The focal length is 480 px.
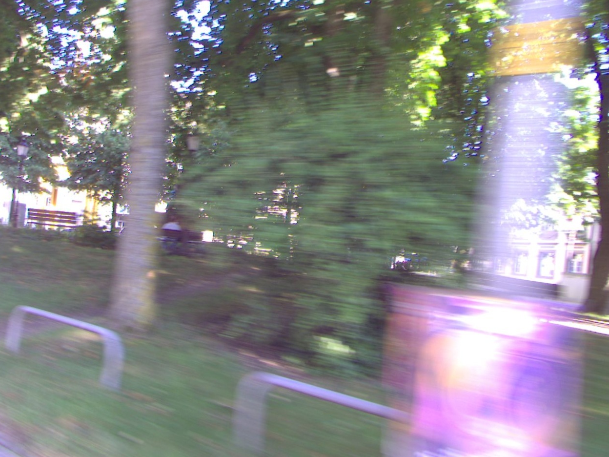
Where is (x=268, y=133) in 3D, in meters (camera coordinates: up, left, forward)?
(0.98, 0.40, 5.23)

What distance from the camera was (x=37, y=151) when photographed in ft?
102

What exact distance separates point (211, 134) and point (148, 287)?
6.32 feet

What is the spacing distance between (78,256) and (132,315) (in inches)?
280

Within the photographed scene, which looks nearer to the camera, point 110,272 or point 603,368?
point 603,368

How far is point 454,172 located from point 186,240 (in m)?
11.8

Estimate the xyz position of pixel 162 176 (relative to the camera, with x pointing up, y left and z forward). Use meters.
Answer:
(0.58, 1.65, 5.54)

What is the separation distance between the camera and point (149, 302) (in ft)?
17.8

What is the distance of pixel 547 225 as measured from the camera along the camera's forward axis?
2078 mm

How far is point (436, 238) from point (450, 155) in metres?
1.42

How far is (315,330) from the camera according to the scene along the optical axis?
525 cm

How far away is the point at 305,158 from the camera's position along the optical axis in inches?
192

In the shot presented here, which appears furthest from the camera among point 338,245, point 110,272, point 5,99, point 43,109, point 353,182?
point 5,99

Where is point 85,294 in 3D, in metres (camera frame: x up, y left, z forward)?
(-1.05, 3.65, 7.77)

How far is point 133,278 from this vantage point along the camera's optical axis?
535cm

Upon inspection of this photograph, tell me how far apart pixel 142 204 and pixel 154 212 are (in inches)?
6.3

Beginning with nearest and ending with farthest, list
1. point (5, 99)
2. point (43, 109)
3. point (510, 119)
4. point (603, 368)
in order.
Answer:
point (510, 119), point (603, 368), point (43, 109), point (5, 99)

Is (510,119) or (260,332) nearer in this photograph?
(510,119)

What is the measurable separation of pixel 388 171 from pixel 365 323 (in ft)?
5.27

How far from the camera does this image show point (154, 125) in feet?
17.8

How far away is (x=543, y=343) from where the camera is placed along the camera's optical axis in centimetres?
199

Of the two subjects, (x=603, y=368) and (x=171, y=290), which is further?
(x=171, y=290)

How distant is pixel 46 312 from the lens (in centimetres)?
654
